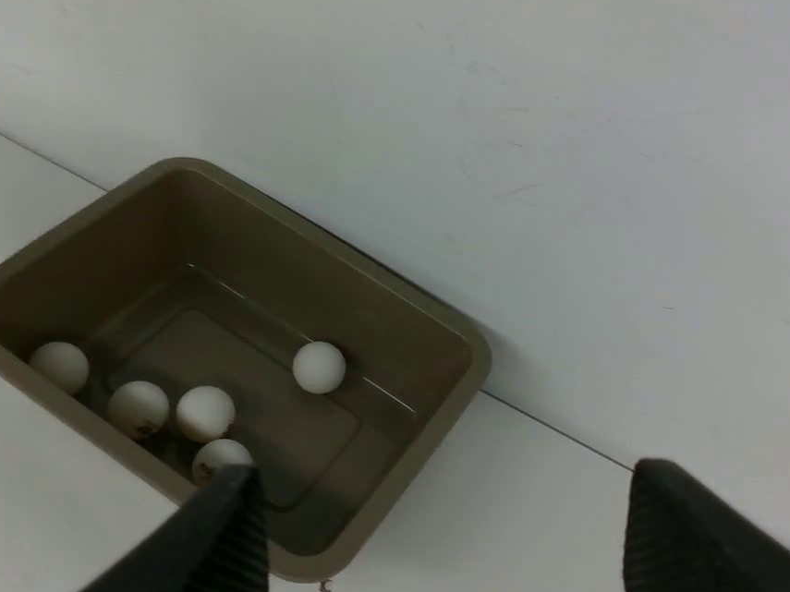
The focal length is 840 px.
> gripper aperture needed for the white table tennis ball seen at x=319, y=364?
4.0cm
> please estimate depth for the white table tennis ball seen at x=319, y=364
63.8cm
> If I drew a straight line from the white table tennis ball seen at x=319, y=364 to the taupe bin seen at x=184, y=279, how long would it be?
15.7cm
